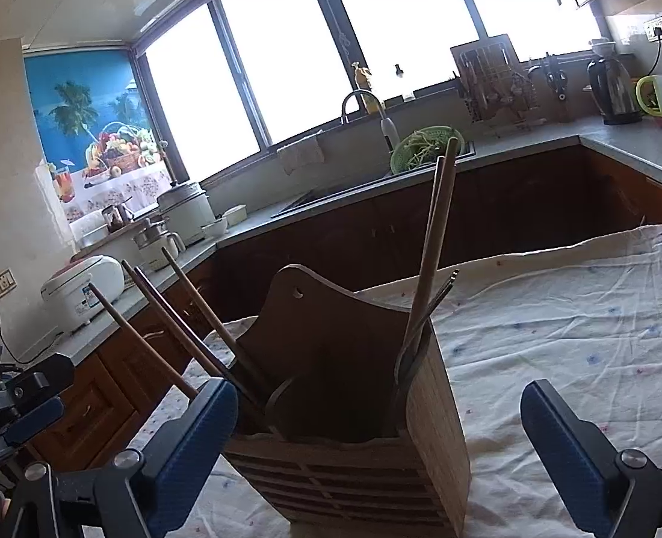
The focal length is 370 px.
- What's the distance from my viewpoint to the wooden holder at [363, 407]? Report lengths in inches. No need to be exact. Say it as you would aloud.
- Eight inches.
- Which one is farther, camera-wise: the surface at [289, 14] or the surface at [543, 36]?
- The surface at [289, 14].
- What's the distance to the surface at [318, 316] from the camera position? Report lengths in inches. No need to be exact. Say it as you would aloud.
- Nine inches.
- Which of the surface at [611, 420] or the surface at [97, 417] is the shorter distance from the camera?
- The surface at [611, 420].
